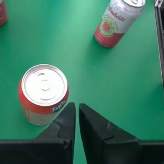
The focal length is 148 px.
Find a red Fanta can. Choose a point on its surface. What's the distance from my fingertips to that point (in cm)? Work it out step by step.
Where the fingertips would meet: at (77, 109), depth ≈ 11.0 cm
Red Fanta can: at (43, 93), depth ≈ 17.1 cm
Forward = object depth - fingertip depth = 17.1 - 11.0 = 6.1 cm
Right of the fingertips ≈ -3.4 cm
Down from the fingertips ≈ -0.8 cm
Straight-line distance = sqrt(forward^2 + right^2 + down^2) = sqrt(6.1^2 + (-3.4)^2 + (-0.8)^2) = 7.0 cm
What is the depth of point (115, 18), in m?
0.296
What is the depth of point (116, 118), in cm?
30.7
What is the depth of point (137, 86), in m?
0.350
